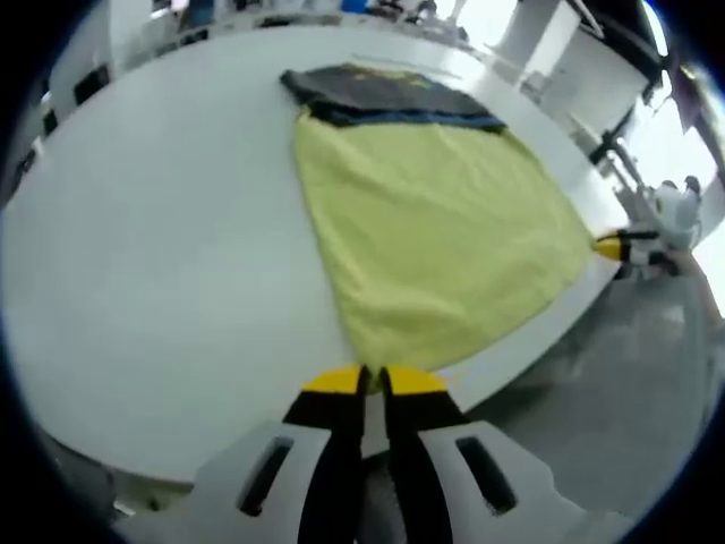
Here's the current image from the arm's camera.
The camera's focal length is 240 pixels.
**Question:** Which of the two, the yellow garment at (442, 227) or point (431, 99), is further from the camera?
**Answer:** Point (431, 99)

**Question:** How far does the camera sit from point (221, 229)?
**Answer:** 14.0 cm

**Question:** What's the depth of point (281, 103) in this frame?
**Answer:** 22.2 cm

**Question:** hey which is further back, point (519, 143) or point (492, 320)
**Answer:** Point (519, 143)

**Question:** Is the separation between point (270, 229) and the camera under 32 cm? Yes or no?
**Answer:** Yes

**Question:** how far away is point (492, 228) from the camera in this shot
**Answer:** 19.1 cm

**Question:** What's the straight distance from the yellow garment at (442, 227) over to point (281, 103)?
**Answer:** 23.1 cm

